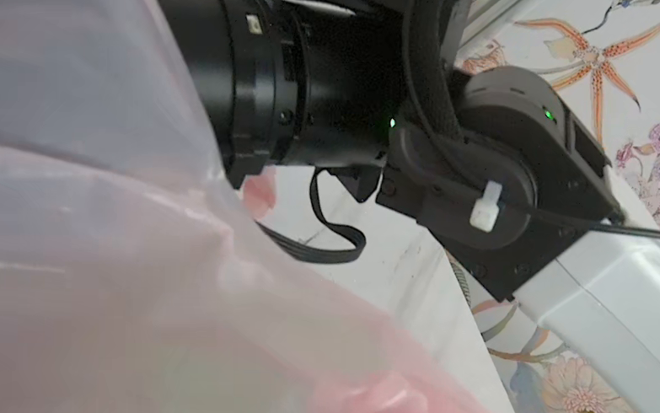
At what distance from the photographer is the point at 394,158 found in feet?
0.669

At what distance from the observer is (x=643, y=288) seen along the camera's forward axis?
0.654 feet

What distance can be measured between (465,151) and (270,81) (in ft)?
0.221

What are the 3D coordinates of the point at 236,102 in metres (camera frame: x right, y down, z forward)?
(-0.027, -0.029, 0.197)

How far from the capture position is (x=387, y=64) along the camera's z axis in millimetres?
218

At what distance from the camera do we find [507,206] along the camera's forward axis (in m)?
0.192

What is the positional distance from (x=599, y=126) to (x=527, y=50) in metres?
0.145

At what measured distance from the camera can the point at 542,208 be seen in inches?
7.67

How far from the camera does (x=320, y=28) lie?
0.697 feet

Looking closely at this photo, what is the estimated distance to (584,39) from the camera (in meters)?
0.744

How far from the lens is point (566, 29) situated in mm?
759

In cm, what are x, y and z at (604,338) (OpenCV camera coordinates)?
(11.3, 5.0, 21.3)

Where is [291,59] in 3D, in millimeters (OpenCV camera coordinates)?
(-11, -45, 206)

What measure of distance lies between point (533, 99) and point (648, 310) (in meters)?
0.090

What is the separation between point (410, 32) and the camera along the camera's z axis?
200mm
